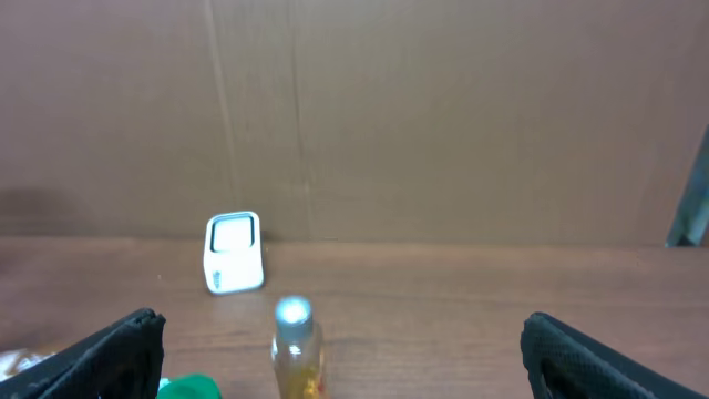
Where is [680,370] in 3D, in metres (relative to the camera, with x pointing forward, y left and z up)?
(0.412, -0.380, -0.199)

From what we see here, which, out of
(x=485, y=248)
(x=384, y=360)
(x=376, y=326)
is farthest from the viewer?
(x=485, y=248)

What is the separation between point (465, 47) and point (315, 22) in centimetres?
24.4

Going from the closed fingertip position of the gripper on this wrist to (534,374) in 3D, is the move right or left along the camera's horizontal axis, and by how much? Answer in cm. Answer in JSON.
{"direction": "right", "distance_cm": 4.6}

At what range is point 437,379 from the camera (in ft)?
1.362

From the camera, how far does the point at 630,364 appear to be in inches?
2.61

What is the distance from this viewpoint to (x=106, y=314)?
21.59 inches

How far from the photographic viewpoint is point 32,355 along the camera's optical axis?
0.451m

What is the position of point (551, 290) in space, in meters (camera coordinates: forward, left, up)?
(0.554, -0.310, -0.145)

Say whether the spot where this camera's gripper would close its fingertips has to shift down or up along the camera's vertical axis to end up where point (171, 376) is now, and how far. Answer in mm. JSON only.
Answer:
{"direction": "down", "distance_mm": 183}

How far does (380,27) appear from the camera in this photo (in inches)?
22.44

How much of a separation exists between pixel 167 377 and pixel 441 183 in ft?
1.667

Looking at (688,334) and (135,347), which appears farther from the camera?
(688,334)

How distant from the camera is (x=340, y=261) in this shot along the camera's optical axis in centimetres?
65.9

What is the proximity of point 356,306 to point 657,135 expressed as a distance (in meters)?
0.557

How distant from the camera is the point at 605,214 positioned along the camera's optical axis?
635 mm

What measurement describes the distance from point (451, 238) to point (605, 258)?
26.5 centimetres

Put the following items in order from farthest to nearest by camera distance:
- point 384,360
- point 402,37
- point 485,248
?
point 485,248 > point 402,37 > point 384,360

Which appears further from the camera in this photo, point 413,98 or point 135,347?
point 413,98

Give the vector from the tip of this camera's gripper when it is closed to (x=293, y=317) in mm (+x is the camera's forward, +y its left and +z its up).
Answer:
(195, 47, -62)

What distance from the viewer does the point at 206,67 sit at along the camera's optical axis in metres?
0.629

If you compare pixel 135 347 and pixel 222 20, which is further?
pixel 222 20

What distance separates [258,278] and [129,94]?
16.88 inches

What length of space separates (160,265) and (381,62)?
0.547m

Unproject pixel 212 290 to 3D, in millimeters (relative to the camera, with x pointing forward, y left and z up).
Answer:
(575, 223, -149)

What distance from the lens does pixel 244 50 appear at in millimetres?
610

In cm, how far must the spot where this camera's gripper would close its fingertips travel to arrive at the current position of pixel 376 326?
43.1
